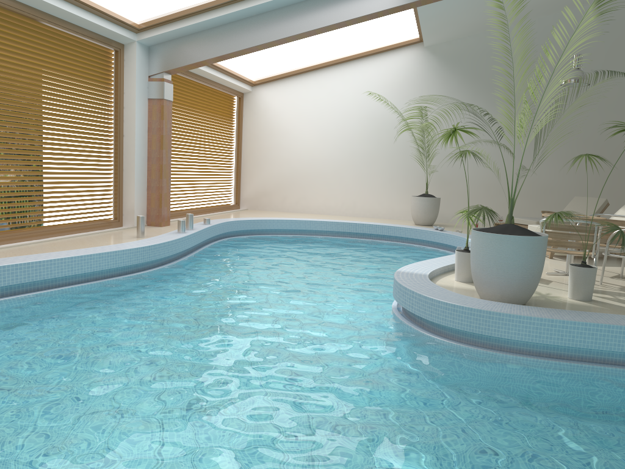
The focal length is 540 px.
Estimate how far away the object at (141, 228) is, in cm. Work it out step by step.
Opposite edges: (140, 215), (140, 237)
Actual span ≈ 33.1 cm
Span in pixels = 237 − 215 = 22 px
Distance = focal length × actual span / span in pixels = 540 × 33.1 / 22 = 812.5 cm
